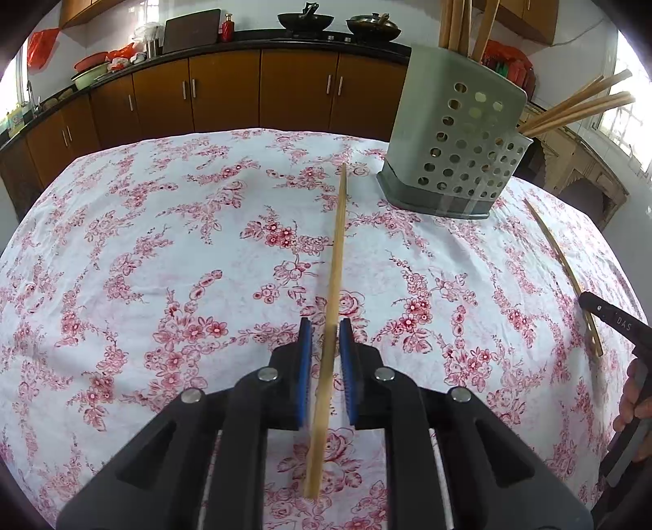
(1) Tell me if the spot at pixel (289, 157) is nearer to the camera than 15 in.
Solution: Yes
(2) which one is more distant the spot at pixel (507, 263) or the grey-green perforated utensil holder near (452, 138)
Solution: The spot at pixel (507, 263) is more distant.
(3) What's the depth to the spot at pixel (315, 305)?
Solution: 5.5 in.
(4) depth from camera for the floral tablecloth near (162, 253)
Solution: 5.8 in.
